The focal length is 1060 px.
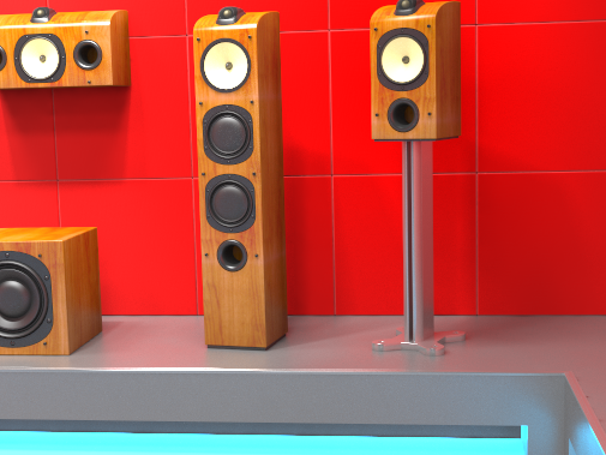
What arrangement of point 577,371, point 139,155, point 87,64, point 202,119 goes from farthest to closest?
point 139,155 → point 87,64 → point 202,119 → point 577,371

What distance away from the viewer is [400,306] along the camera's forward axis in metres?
3.76

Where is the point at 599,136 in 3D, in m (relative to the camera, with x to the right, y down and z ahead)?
(1.00, -0.31, 3.62)

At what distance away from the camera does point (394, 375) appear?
9.81 ft

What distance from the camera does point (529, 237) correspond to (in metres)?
3.68

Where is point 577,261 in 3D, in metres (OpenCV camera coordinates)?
(0.94, 0.12, 3.68)

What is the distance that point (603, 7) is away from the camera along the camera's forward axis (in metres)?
3.57

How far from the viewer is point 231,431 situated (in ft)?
10.7

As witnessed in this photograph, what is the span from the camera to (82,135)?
3.82 metres

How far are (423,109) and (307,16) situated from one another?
76cm

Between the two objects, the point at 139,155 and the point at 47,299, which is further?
the point at 139,155

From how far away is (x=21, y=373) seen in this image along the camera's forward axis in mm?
3116

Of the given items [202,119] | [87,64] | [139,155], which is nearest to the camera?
[202,119]

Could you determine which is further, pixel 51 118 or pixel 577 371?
pixel 51 118

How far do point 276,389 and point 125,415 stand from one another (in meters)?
0.46

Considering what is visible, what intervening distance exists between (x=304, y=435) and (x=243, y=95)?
3.44 feet

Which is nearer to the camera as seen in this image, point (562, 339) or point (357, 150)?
point (562, 339)

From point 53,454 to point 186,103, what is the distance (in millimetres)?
1322

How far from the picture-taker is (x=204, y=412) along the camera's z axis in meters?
3.07

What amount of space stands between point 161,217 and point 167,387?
0.91 meters

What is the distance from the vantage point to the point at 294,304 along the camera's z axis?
12.5ft

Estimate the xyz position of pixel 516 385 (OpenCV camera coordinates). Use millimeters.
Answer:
(592, 439, 2954)

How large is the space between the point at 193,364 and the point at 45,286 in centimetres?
54
